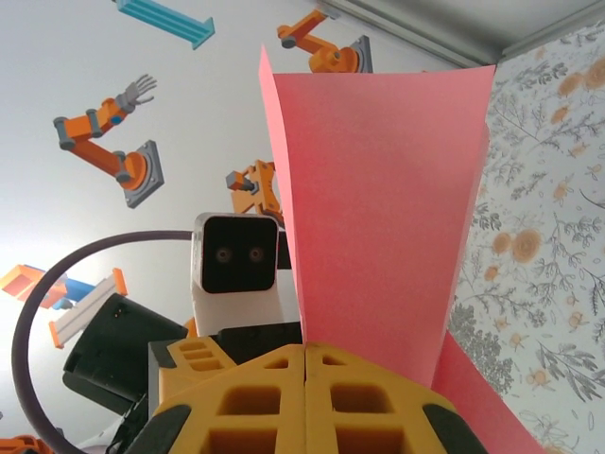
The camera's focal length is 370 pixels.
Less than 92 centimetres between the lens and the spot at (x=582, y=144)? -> Yes.
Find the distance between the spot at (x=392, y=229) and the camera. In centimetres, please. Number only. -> 10.7
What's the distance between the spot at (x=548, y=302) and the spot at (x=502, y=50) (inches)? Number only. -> 19.4
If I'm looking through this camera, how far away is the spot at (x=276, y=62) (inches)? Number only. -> 25.4
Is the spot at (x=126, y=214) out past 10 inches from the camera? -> Yes.
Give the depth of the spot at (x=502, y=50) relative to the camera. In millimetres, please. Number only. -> 651
